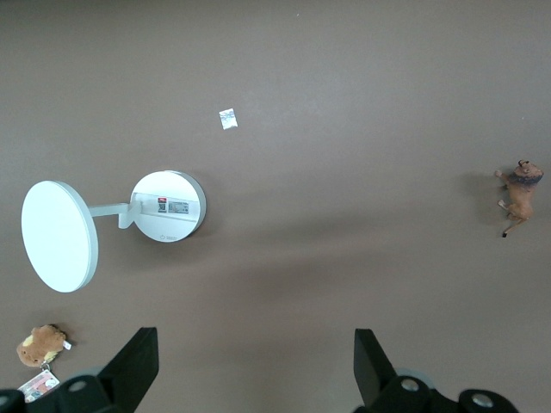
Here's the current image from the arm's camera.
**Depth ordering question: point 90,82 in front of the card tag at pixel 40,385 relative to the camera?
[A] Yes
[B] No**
A

